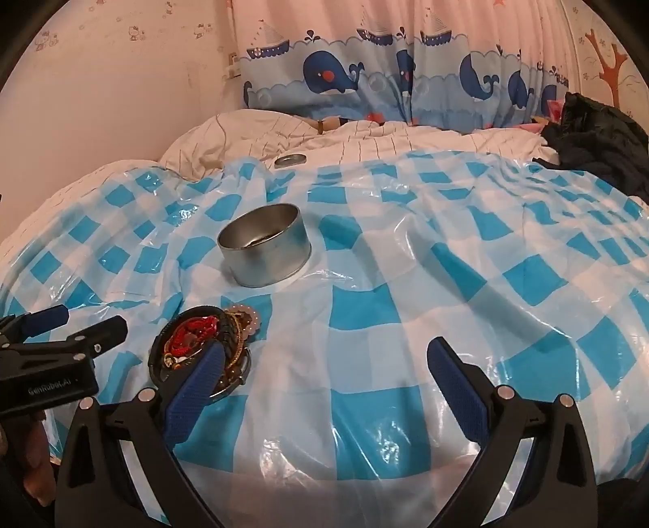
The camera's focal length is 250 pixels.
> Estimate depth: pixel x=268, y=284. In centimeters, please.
The distance between the lens and pixel x=268, y=284 is 25.1 cm.
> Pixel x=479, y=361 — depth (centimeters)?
The camera sees pixel x=479, y=361 at a depth of 13.0 cm.
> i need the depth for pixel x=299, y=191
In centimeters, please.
Pixel x=299, y=191 sits 39.3 cm from the camera.
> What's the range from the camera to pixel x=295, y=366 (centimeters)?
From the lens, pixel x=295, y=366 is about 15.3 cm away.
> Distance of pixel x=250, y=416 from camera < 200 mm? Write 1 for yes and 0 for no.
1
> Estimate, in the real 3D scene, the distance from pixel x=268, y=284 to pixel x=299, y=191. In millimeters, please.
Straight-line distance, pixel x=268, y=284 to pixel x=299, y=191: 204 mm.
